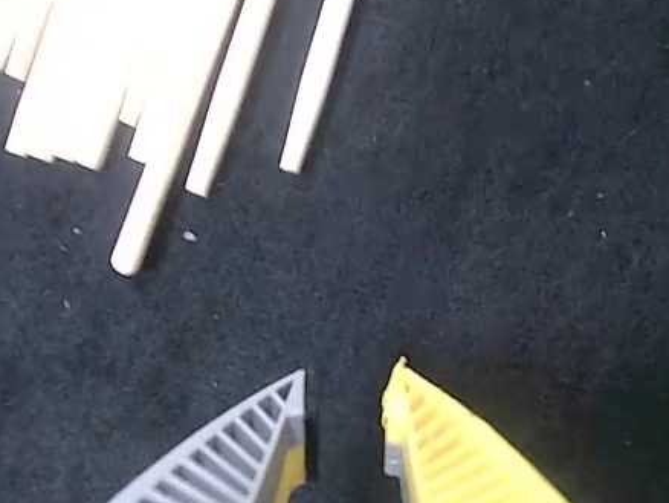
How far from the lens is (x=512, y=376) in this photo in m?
0.141

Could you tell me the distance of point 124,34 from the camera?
0.158 metres

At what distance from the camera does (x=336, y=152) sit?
0.150 metres

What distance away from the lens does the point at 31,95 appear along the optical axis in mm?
160

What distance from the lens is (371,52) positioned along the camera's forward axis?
5.94 inches

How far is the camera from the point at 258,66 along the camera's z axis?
15.4 cm

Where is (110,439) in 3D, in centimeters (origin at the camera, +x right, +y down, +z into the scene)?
(-4.9, 4.1, 15.2)

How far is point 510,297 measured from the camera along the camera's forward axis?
0.466 feet

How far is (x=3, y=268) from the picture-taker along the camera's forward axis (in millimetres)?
159

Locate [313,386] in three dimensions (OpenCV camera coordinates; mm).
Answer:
(-4, 29, 146)

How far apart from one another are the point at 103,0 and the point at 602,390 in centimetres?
13.6

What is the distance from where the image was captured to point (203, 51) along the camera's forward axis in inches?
6.10

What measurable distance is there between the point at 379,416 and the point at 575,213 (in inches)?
2.29

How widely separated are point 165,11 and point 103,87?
22mm

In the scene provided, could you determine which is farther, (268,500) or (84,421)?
(84,421)

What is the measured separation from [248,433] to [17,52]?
106 millimetres

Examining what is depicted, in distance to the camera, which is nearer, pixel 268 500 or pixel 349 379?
pixel 268 500

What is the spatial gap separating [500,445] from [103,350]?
0.091 m

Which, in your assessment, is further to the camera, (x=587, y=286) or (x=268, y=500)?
(x=587, y=286)

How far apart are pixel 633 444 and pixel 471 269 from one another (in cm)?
4.7

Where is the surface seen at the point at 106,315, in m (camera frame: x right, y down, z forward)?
(-0.051, 0.014, 0.155)
